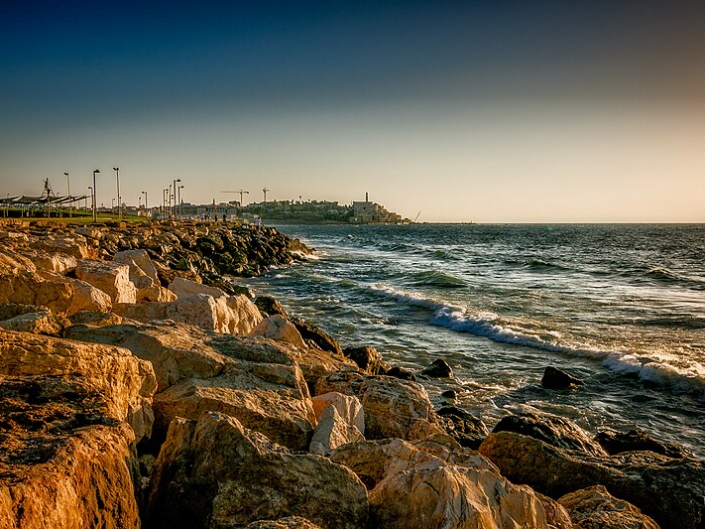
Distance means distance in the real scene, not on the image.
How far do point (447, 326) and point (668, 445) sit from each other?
8.82m

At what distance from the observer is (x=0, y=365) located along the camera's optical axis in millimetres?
3160

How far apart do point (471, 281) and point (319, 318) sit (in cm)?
1233

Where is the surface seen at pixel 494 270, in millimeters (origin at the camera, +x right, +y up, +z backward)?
(9134, -388, -32216)

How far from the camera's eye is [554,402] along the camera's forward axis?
8.69 meters

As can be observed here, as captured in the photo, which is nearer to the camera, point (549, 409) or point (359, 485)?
point (359, 485)

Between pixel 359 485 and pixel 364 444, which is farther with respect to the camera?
pixel 364 444

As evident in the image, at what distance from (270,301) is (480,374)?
18.0 ft

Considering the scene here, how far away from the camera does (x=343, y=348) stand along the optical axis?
10824 millimetres

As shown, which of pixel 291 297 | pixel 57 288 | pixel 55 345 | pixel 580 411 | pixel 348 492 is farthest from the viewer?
pixel 291 297

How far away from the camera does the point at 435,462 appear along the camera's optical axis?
312 cm

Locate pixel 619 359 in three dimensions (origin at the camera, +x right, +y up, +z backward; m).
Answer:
(5.79, -2.07, -10.78)

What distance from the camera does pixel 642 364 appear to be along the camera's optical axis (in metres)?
10.3

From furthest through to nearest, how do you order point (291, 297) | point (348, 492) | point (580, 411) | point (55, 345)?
point (291, 297)
point (580, 411)
point (55, 345)
point (348, 492)

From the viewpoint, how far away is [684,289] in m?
23.2

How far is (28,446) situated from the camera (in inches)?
93.4

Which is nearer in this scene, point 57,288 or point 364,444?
point 364,444

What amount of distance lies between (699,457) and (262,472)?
6.60 metres

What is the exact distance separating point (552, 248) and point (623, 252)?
350 inches

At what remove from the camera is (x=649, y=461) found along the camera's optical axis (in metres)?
4.64

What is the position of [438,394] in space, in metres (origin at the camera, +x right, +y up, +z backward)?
(1.51, -2.27, -8.79)

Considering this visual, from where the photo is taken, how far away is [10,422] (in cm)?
259

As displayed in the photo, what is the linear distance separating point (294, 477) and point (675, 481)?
3.19 m
